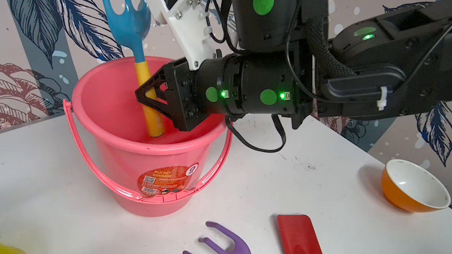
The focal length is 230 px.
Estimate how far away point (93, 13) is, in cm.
51.2
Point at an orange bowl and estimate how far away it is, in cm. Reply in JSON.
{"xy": [425, 193], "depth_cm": 48.0}
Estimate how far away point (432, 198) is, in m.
0.47
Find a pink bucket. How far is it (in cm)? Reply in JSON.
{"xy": [154, 179], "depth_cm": 30.2}
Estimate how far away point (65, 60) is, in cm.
52.4
